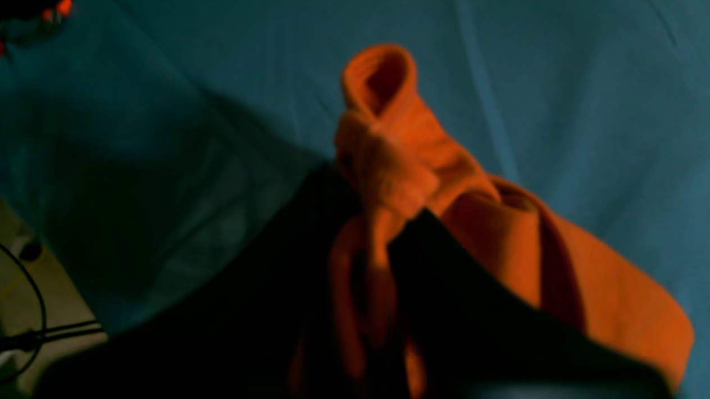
Question: Now determine: point (632,246) or point (125,275), which is farther from the camera?
Answer: point (125,275)

Question: Determine the distance from point (671,103) to point (636,88). Report lengths in centimeters. Roughly is fine. Leave out the unit.
Answer: 2

Question: Are the camera and point (636,88) separated by more than 10 cm?
Answer: yes

Question: Depth estimate for point (271,70), please. Report lengths in centimeters. Roughly is fine. Leave out the unit.
Answer: 24

Question: Need depth of point (637,15) from the camera. Report lengths in centimeters. Roughly is fine. Leave out the unit.
Answer: 21

Question: Looking at this photo, what's the depth of point (677,52), in centimeters? Roughly is fine. Leave out the unit.
Answer: 19

Question: I'm wondering how far point (677,52) is from point (271,70). Report lengths in centimeters. Roughly is fine. Leave out the unit.
Answer: 28

